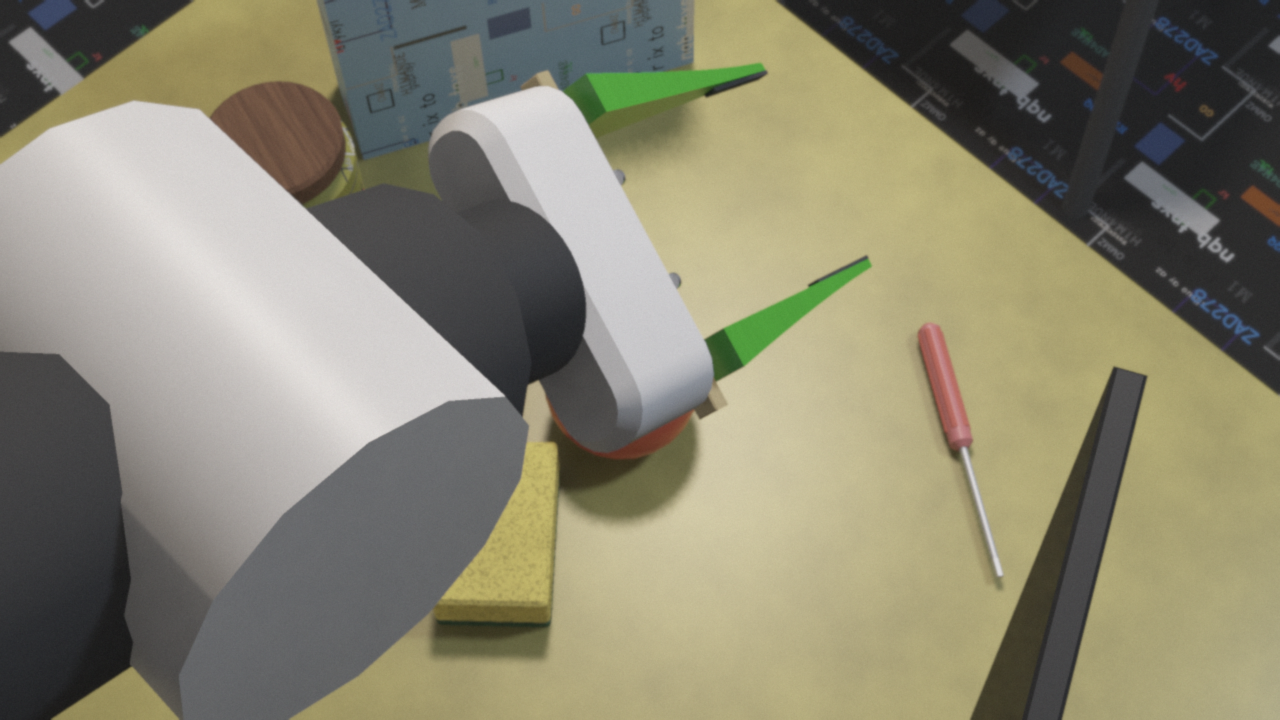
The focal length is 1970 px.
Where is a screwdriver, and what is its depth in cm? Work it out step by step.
Location: (954, 418)
Edges: (927, 323), (999, 577)
Apparent size = √((999 - 927)² + (577 - 323)²) = 264 px
Physical size ≈ 14.1 cm
Depth = focal length × physical size / apparent size = 1970 × 14.1 / 264 = 105.2 cm
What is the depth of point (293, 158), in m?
0.92
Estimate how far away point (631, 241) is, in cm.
55.8
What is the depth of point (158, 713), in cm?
94.9
